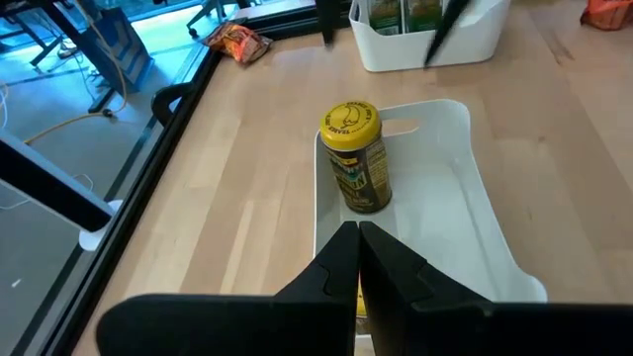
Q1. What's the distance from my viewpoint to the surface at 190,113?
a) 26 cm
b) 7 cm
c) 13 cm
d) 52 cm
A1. d)

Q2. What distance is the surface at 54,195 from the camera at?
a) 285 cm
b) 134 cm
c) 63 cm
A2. b)

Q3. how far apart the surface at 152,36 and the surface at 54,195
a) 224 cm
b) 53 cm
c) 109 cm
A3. a)

